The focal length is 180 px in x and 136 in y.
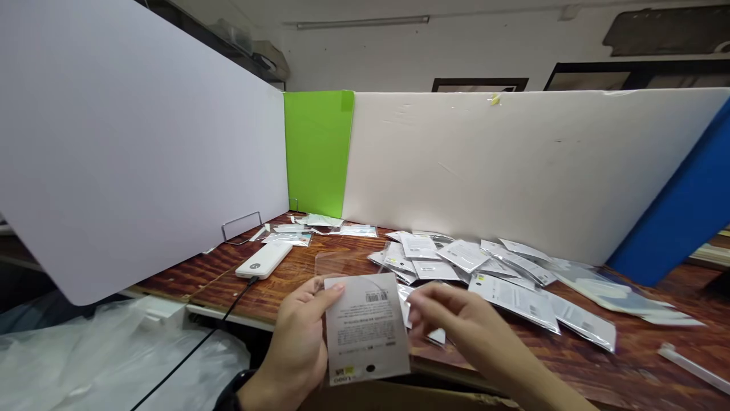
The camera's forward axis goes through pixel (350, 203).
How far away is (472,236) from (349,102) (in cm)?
72.4

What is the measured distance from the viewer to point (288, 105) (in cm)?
63.9

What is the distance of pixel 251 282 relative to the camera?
1.173 feet

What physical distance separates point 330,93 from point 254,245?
66.7cm

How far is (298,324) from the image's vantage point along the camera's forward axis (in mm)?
158

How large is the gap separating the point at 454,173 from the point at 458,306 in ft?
1.748

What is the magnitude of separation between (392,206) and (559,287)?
0.496 meters

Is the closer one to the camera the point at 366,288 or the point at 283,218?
the point at 366,288

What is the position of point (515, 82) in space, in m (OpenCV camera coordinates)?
(1.396, -1.368, 1.526)

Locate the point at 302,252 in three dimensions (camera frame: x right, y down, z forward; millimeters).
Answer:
(-136, 177, 498)

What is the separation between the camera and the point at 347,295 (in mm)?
205

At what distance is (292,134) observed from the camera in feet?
2.232

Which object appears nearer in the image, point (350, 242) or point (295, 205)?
point (350, 242)

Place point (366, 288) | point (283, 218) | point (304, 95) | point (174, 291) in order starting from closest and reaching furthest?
point (366, 288), point (174, 291), point (304, 95), point (283, 218)

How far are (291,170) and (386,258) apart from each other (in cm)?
58.3

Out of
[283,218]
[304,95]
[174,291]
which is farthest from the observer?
[283,218]

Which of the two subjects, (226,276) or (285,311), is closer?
(285,311)

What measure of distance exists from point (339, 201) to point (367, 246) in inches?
10.96

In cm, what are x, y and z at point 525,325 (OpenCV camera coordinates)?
(31.2, 28.7, 32.1)

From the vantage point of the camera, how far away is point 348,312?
0.197 m

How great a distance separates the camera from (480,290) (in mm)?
371

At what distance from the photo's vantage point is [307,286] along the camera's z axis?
8.17 inches

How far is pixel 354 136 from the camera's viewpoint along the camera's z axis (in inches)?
24.35
